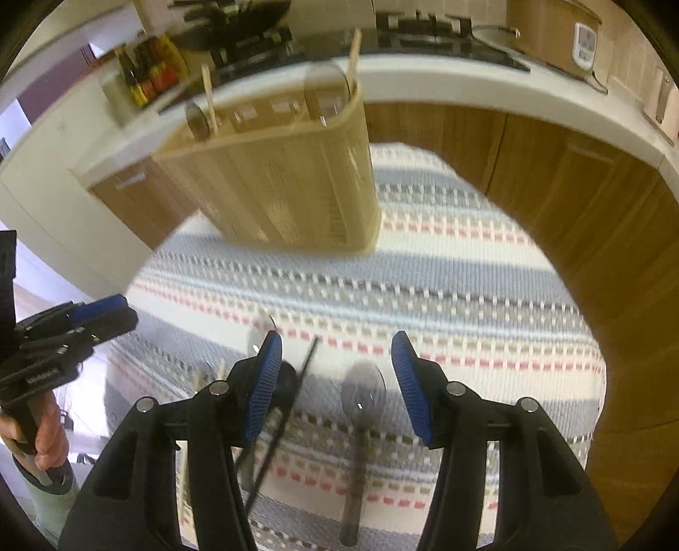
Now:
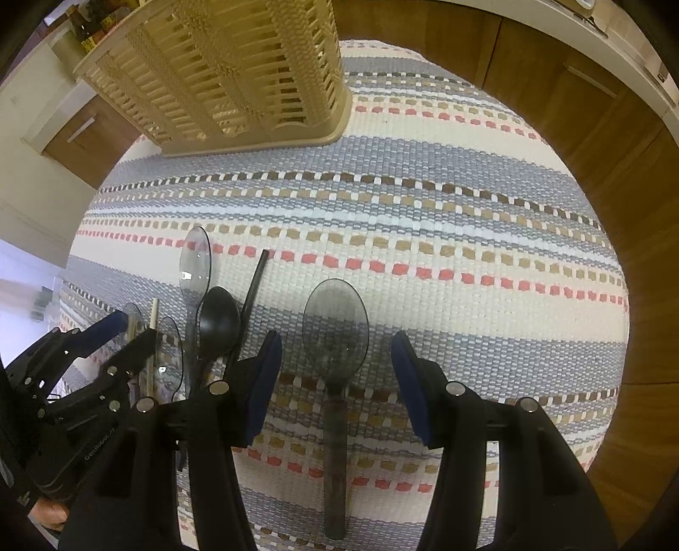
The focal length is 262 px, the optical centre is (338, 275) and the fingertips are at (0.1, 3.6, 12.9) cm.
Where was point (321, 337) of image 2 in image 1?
[353, 397]
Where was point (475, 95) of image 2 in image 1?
[477, 207]
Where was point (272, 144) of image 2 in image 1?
[319, 251]
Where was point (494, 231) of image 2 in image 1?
[478, 325]
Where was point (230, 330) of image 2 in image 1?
[291, 389]
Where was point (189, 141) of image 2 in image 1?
[251, 238]
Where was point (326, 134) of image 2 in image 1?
[361, 248]
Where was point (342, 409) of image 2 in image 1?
[364, 445]
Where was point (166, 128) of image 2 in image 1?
[233, 223]
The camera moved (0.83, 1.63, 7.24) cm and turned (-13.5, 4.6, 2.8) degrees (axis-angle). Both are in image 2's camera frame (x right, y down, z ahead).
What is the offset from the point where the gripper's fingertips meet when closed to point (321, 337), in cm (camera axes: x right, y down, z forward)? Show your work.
Match in image 1: (353, 397)
Lens distortion: too large to triangulate
Estimated depth ≈ 13.9 cm
Right of the camera = (x - centre x) · depth / focal length = (321 - 338) · 13.9 / 262 = -0.9 cm
Down from the camera = (y - centre y) · depth / focal length = (337 - 275) · 13.9 / 262 = 3.3 cm
From the fingertips = (right, down, depth) - fingertips = (-0.9, 3.3, 13.9) - (0.1, 3.6, 12.9) = (-1.0, -0.3, 1.0) cm
Between the fingers? maybe
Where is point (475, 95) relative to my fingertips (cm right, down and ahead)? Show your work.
Match in image 1: (477, 207)
Lens distortion: too large to triangulate
Estimated depth ≈ 16.4 cm
Right of the camera ≈ 11.9 cm
Down from the camera ≈ -15.7 cm
From the fingertips = (right, down, depth) - fingertips = (11.9, -15.7, 16.4) - (0.1, 3.6, 12.9) = (11.8, -19.3, 3.5) cm
Between the fingers? no
